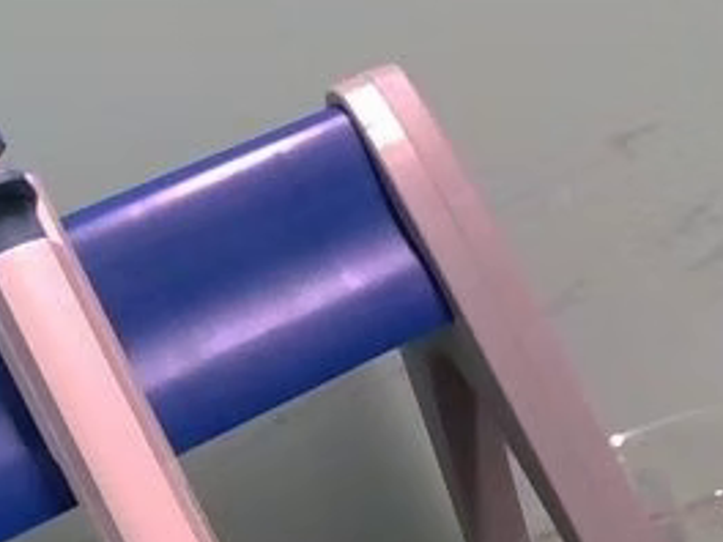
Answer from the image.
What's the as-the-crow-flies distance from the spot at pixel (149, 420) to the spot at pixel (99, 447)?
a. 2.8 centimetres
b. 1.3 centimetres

b. 1.3 centimetres

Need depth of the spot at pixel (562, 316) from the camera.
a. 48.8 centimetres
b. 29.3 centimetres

a. 48.8 centimetres

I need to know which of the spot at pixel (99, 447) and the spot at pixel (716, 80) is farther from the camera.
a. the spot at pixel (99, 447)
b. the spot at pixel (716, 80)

b. the spot at pixel (716, 80)

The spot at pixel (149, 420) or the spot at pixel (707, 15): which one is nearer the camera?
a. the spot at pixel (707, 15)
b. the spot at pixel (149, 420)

b. the spot at pixel (149, 420)

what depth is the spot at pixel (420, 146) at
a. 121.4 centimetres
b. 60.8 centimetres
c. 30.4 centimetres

c. 30.4 centimetres

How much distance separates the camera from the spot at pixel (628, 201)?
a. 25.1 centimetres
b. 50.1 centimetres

b. 50.1 centimetres

